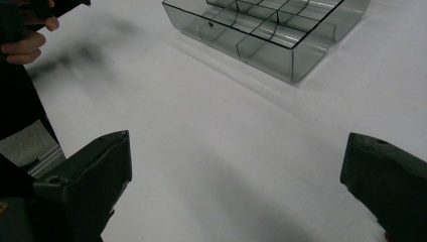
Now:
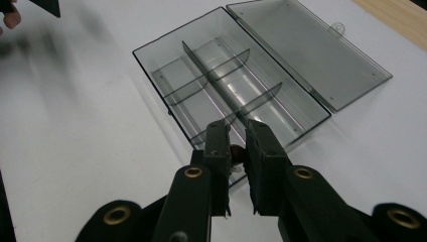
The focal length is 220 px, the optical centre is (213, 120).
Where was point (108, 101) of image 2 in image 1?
[147, 62]
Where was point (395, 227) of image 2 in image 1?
on the gripper
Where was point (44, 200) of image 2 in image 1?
hidden
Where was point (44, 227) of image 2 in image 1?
hidden
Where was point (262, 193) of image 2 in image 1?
on the gripper
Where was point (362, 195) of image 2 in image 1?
out of view
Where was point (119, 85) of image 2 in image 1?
[154, 49]
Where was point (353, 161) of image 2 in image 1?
out of view
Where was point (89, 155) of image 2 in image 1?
[138, 105]
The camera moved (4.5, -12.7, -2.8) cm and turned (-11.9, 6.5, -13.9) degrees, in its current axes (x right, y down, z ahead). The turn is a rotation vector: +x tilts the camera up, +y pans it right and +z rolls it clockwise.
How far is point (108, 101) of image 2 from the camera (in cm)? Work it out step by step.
Match in image 1: (147, 62)
Lens distortion: small
Corrected for the turn = (147, 62) rotated by (11.9, -6.5, 13.9) degrees = (136, -14)
Disparity in y = -14 − 101 = -115 px
Pixels from centre = -14 − 120 = -134 px
Depth = (focal length × move down − pixels from centre × move ahead) ÷ disparity = (220 × (-12.7) − (-134) × (-2.8)) ÷ (-115) = (-2794 − 375.2) ÷ (-115) = -3169.2 ÷ (-115) = 27.6 cm
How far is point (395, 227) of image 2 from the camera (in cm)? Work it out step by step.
Match in image 1: it moves with the camera, so can't triangulate
Estimated depth ≈ 5.1 cm
